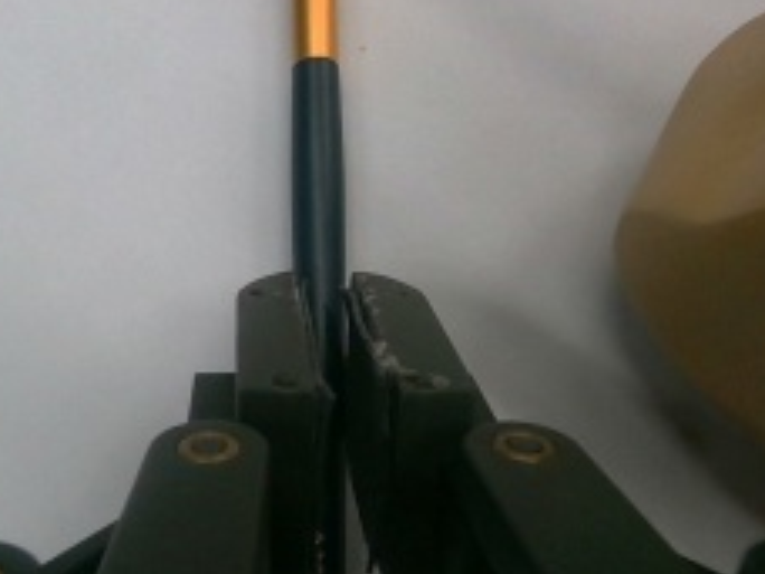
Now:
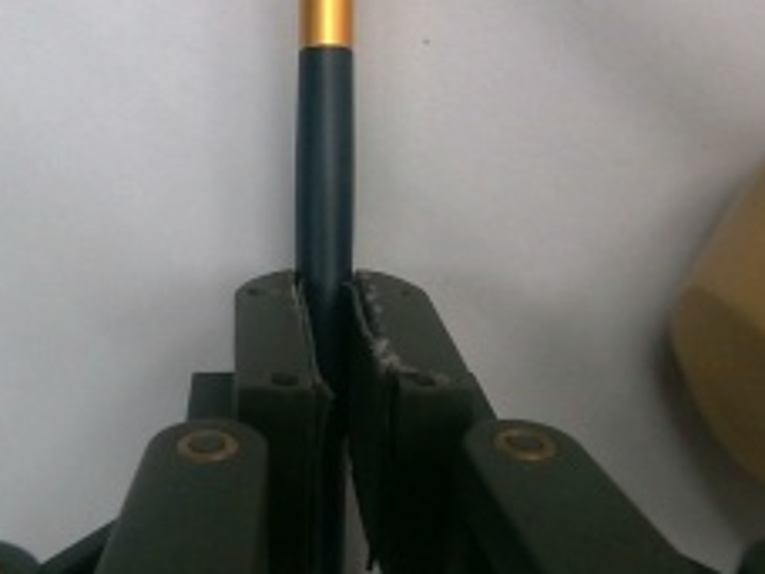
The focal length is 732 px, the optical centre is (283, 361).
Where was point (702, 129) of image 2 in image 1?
[623, 103]
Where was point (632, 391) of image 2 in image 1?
[592, 348]
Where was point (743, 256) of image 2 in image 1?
[658, 168]
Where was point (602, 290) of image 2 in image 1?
[547, 253]
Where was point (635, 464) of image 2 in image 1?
[606, 424]
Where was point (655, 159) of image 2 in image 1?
[583, 132]
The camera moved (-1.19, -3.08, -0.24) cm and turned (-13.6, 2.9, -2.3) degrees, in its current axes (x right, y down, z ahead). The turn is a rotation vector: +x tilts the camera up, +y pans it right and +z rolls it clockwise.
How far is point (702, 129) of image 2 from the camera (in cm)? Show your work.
In image 1: (623, 103)
Lens distortion: small
Without the rotation = (623, 103) rotated by (13.6, -2.9, 2.3) degrees = (631, -90)
Disparity in y = -90 − 129 = -219 px
Pixels from centre = -90 − 361 = -451 px
Depth = (focal length × move down − pixels from centre × move ahead) / disparity = (732 × (-3.08) − (-451) × (-0.24)) / (-219) = (-2254.56 − 108.24) / (-219) = -2362.8 / (-219) = 10.8 cm
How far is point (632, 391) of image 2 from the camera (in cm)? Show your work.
In image 1: (592, 348)
Lens distortion: small
Without the rotation = (592, 348) rotated by (13.6, -2.9, 2.3) degrees = (562, 184)
Disparity in y = 184 − 391 = -207 px
Pixels from centre = 184 − 361 = -177 px
Depth = (focal length × move down − pixels from centre × move ahead) / disparity = (732 × (-3.08) − (-177) × (-0.24)) / (-207) = (-2254.56 − 42.48) / (-207) = -2297.04 / (-207) = 11.1 cm
